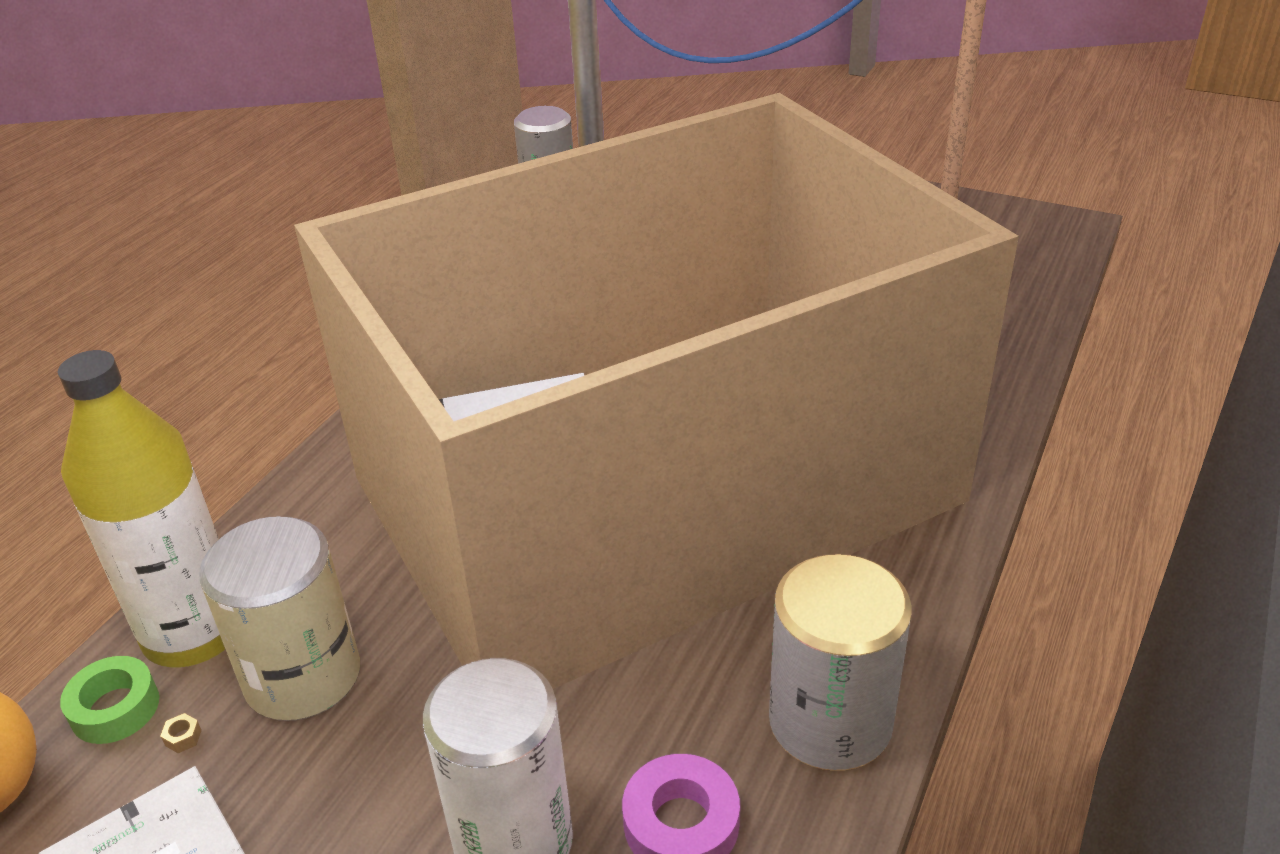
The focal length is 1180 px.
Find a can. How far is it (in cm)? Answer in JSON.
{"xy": [499, 759], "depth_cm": 56.0}
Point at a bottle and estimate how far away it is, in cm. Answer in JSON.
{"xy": [140, 511], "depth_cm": 68.5}
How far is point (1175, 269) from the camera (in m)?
2.656
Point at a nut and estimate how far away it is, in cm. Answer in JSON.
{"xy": [176, 728], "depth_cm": 72.3}
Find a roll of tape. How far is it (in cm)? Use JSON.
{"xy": [114, 716], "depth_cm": 71.4}
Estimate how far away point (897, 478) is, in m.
0.802
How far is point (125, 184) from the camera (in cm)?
317.4
